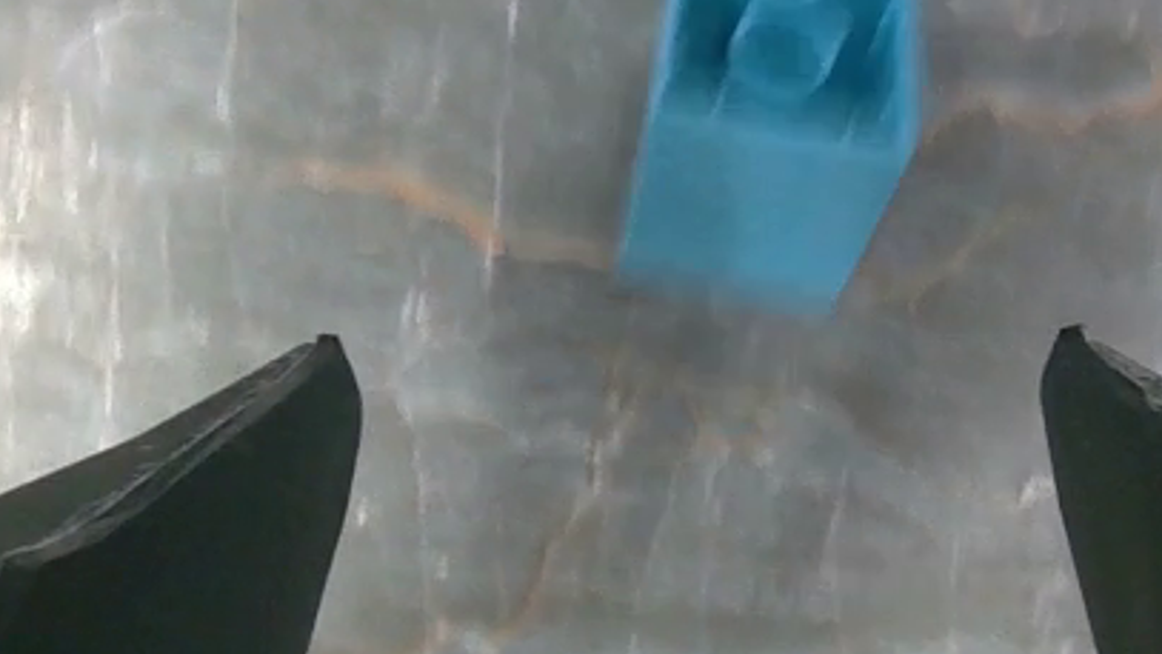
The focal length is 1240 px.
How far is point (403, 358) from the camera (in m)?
0.184
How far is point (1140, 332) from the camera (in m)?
0.195
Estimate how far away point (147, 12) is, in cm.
17.5
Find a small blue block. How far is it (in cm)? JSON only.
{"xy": [789, 81], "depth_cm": 15.0}
